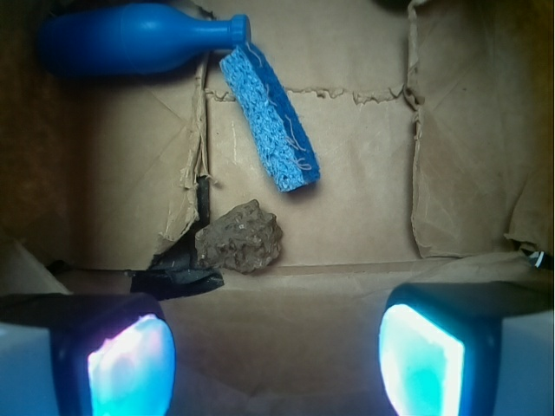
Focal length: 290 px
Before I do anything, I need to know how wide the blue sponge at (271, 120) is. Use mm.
21 millimeters
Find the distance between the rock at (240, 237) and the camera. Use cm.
12.7 centimeters
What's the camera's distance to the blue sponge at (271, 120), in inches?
4.9 inches
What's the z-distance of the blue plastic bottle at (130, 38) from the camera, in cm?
13.0 centimeters
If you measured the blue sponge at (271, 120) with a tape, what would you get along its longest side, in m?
0.069 meters
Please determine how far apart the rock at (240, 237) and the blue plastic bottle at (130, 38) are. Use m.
0.108 meters
